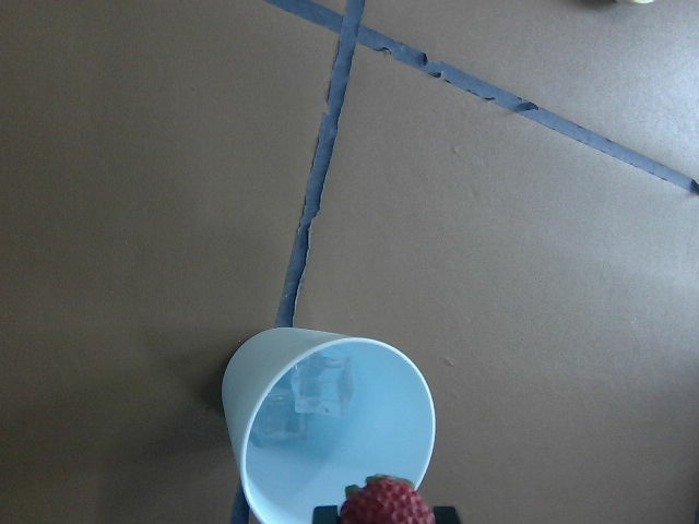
The range from the camera to the spot at pixel (560,447) is 35 centimetres.
The spot at pixel (507,22) sits 31 centimetres from the camera.
Along the camera's viewing axis, the spot at pixel (500,348) is 32 centimetres out.
In camera coordinates, the spot at pixel (588,137) has a depth of 34 centimetres.
Of the spot at pixel (567,255) and the spot at pixel (345,462), the one sitting further away is the spot at pixel (567,255).
